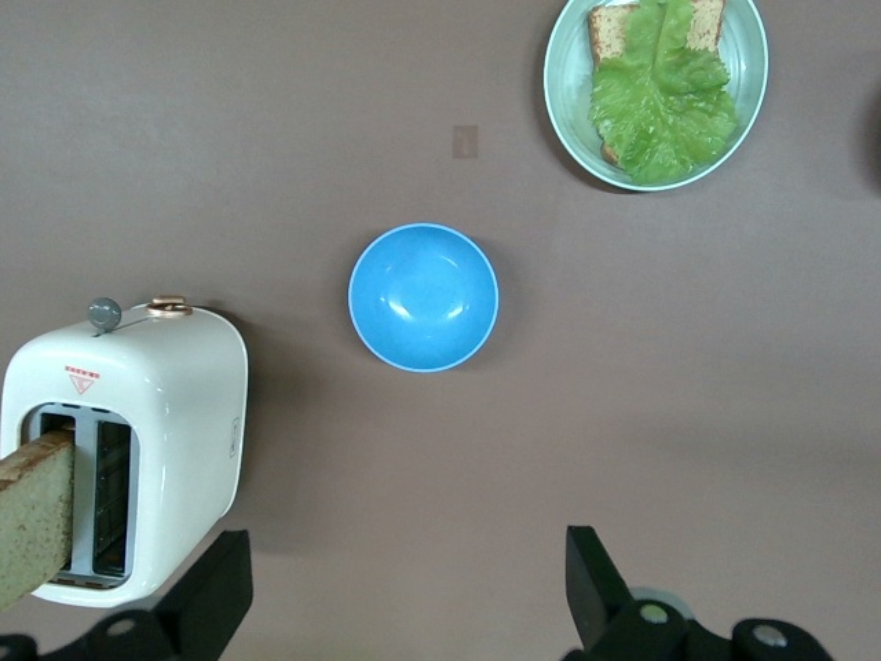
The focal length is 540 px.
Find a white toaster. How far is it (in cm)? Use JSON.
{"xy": [152, 391], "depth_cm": 39.2}
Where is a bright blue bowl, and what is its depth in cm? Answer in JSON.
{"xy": [423, 288], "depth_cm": 51.5}
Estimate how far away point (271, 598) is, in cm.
60.3
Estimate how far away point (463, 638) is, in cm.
61.0
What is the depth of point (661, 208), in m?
0.51
